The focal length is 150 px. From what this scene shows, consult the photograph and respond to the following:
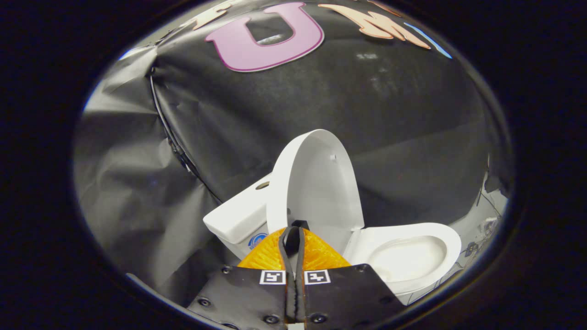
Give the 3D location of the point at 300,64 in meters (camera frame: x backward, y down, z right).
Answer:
(-0.283, -0.304, 0.006)

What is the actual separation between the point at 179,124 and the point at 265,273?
61.7 centimetres

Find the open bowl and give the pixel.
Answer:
(406, 256)

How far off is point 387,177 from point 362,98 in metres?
0.28

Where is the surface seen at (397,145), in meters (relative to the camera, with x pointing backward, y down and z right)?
(-0.350, -0.080, 0.278)

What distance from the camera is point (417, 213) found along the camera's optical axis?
0.46 m

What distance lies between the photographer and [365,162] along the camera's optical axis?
15.82 inches

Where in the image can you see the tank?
(241, 216)

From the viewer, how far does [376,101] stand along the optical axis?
30.1 cm

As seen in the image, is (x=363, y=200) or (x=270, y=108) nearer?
(x=270, y=108)

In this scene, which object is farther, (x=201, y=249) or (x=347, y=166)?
(x=201, y=249)

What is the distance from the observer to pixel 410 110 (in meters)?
0.29

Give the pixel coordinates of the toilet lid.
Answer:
(317, 183)

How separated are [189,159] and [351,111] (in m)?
0.59

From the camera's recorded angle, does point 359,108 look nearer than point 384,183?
Yes

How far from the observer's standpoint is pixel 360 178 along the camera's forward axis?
1.426 ft

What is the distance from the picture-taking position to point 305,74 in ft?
0.97

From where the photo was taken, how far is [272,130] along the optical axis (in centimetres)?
40.0

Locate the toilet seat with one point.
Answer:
(451,241)

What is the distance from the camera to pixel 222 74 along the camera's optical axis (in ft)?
1.07

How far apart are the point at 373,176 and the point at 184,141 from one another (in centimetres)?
68.0
